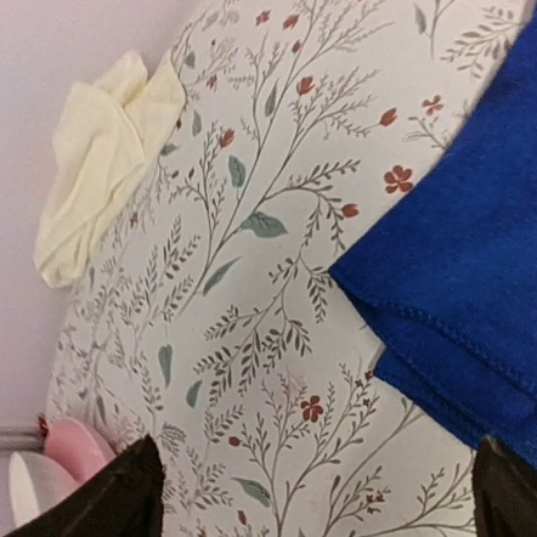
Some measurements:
### To place the blue cloth located at (531, 290) at the towel located at (118, 120), which direction across the image would it travel, left or right?
left

### With the blue cloth located at (531, 290) as the fixed target, is the towel located at (118, 120) moved down or up in the image?
down

